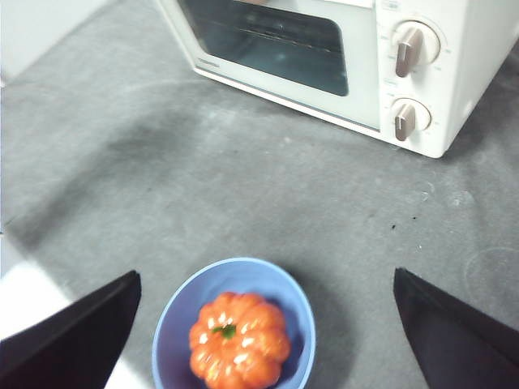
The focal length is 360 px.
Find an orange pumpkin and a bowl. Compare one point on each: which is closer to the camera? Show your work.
Orange pumpkin: pixel (238, 339), depth ≈ 28.5 cm
Bowl: pixel (237, 275), depth ≈ 34.2 cm
Compare the depths: 28.5 < 34.2
Closer to the camera: orange pumpkin
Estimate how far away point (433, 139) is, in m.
0.332
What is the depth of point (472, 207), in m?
0.348
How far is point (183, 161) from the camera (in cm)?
48.4
